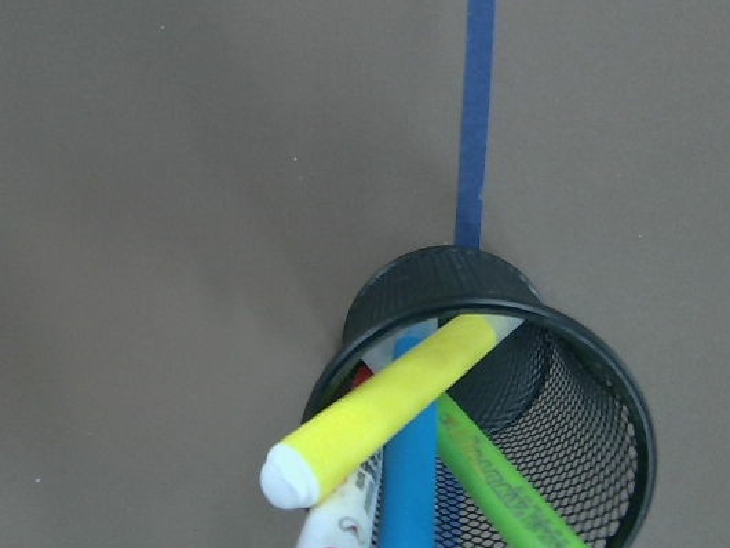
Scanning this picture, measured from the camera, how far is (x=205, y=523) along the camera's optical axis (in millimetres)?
277

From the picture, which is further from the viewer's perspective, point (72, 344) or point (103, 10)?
point (72, 344)

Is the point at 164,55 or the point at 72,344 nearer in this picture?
the point at 164,55

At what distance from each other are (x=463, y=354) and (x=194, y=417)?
0.13 metres

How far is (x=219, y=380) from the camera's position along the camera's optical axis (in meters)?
0.26

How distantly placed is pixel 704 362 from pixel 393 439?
14.2 centimetres

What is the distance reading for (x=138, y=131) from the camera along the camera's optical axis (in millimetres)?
243

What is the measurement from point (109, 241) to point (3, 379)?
7.9cm

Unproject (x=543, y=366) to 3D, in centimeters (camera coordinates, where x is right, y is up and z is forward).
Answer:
(7.0, -3.6, 25.2)

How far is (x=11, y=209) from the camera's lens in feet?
0.83

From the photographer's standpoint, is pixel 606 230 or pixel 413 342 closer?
pixel 413 342

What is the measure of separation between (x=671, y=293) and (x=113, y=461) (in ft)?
0.78

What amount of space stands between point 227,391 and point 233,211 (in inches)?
2.95

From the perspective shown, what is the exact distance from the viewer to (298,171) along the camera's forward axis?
0.24 metres

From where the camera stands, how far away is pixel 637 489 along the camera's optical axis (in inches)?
6.46

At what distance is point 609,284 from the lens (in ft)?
0.81

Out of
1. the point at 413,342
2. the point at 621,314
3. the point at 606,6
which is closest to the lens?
the point at 413,342

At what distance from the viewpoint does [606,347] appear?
0.16 meters

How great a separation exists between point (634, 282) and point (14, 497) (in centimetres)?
27.6

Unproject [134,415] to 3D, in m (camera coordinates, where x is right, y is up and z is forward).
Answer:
(-0.097, -0.059, 0.268)

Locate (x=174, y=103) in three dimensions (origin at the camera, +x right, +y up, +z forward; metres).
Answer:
(-0.072, 0.065, 0.240)

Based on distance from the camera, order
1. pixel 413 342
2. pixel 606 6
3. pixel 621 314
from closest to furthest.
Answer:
pixel 413 342 → pixel 606 6 → pixel 621 314

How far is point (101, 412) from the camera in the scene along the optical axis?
269 millimetres
